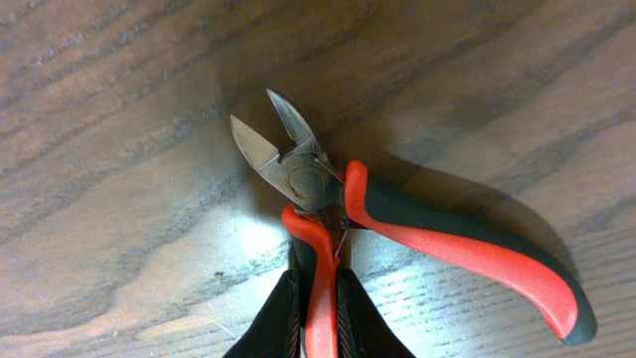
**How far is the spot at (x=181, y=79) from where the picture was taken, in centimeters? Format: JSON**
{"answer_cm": 7.7}

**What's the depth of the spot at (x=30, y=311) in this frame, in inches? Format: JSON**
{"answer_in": 4.6}

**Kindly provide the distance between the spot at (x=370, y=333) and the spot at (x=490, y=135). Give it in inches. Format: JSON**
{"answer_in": 2.1}

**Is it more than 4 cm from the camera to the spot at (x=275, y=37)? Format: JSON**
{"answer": true}

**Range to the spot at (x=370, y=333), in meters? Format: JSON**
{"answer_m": 0.061}

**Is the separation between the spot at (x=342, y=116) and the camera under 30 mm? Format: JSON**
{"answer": false}

